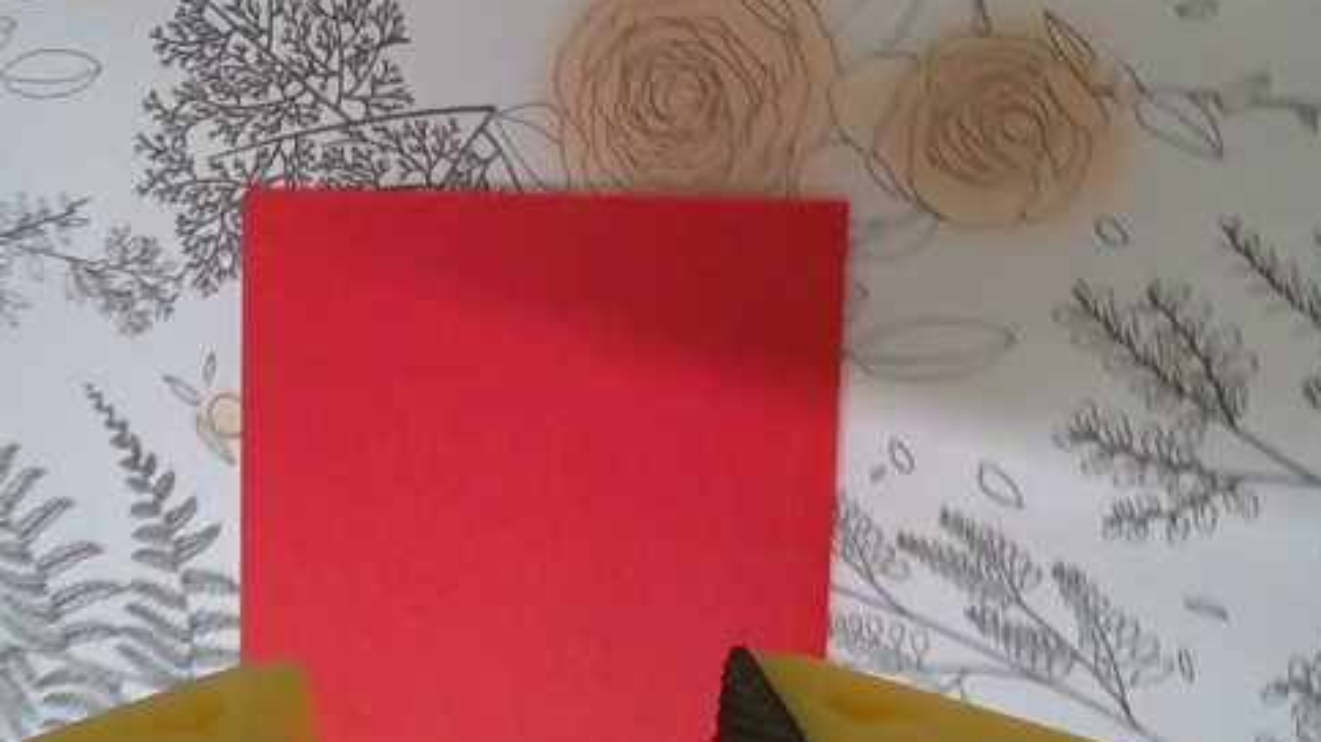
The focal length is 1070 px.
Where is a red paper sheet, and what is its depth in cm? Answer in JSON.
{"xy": [541, 448], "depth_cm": 16.4}
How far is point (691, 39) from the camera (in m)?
0.154
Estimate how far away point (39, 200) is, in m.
0.188
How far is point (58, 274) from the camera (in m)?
0.188
